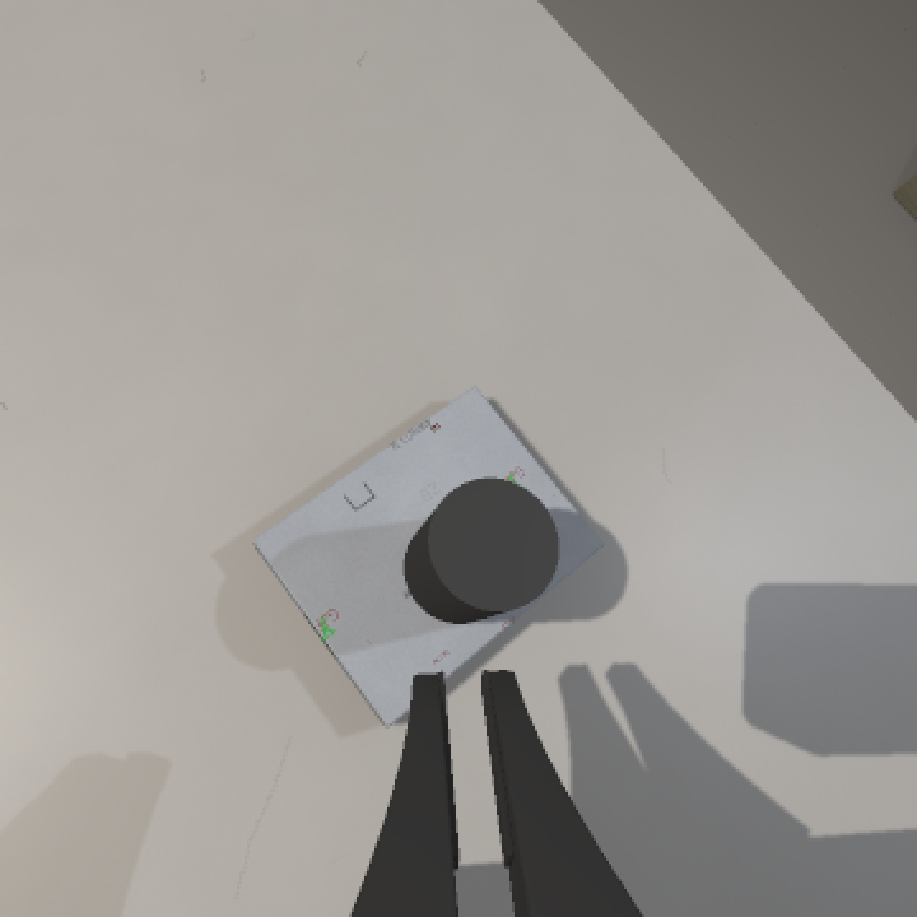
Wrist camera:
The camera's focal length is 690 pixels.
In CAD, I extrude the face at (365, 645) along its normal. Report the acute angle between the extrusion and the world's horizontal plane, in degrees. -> 90 deg
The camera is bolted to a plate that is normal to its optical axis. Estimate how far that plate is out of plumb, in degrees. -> 69 deg
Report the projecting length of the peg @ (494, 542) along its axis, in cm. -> 3.7 centimetres
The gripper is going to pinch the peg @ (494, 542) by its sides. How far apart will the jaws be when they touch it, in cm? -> 2.8 centimetres
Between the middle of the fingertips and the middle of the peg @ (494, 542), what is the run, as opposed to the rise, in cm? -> 2.9 centimetres
